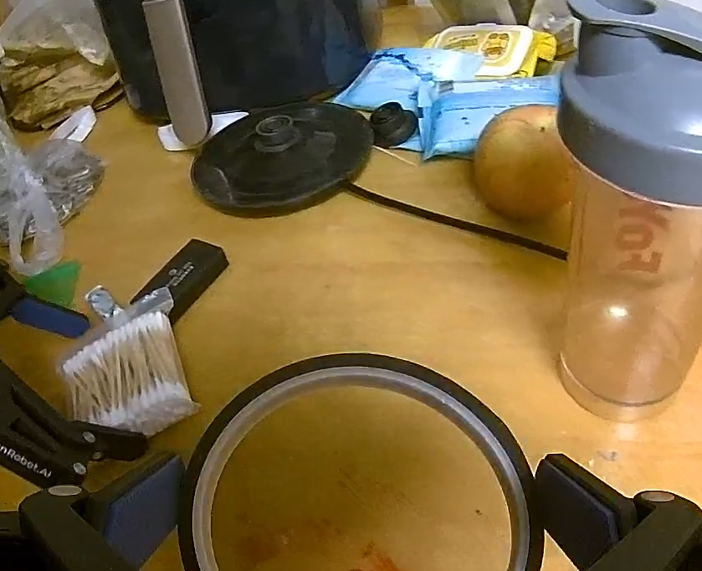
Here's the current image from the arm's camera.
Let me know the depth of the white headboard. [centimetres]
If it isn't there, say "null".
null

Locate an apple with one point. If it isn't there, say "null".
519,171

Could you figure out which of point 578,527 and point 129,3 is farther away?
point 129,3

